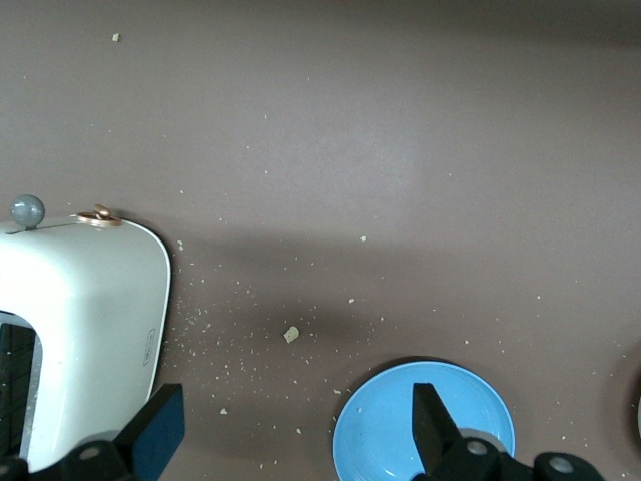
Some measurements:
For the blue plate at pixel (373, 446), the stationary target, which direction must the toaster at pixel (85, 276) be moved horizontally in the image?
Right.
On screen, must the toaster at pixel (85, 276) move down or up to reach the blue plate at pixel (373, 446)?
Down.
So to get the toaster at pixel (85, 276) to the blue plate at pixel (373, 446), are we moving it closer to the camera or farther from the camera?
Farther.
